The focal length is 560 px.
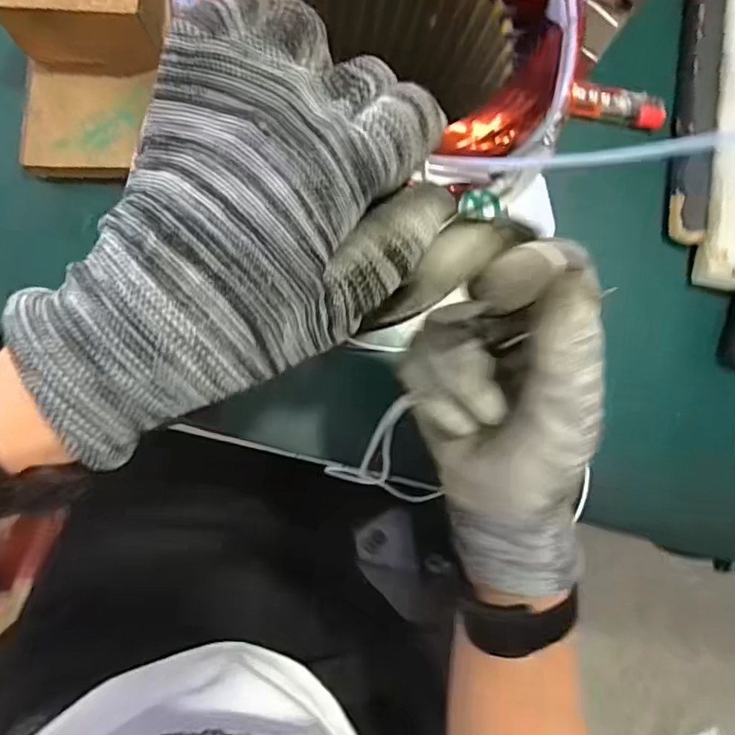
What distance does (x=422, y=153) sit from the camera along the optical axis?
0.526 feet

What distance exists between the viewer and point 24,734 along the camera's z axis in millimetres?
357

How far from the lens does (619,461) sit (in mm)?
396

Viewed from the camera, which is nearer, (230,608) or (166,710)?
(166,710)

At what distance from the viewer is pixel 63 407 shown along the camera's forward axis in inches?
5.74

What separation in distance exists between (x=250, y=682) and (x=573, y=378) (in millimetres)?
303

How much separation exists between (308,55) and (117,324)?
9.3cm

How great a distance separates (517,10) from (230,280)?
0.161 m

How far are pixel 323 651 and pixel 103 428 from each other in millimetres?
353

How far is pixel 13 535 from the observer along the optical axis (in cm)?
51.3

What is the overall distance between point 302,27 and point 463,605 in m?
0.251

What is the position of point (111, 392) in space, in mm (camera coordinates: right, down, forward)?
(-69, 6, 151)

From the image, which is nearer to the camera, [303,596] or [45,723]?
[45,723]

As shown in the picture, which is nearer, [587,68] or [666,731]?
[587,68]

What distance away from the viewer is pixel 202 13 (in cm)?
14.7

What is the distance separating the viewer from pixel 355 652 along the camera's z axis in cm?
44.3

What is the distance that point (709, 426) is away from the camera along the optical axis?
0.371 m

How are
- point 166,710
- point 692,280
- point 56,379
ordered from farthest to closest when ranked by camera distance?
point 692,280, point 166,710, point 56,379

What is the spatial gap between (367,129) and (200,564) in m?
0.392

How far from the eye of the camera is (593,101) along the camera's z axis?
35.9 centimetres

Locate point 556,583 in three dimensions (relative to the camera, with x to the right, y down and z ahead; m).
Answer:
(0.082, 0.092, 0.251)

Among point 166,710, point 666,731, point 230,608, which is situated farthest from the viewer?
point 666,731

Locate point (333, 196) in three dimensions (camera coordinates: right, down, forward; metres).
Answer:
(-0.009, -0.047, 0.147)
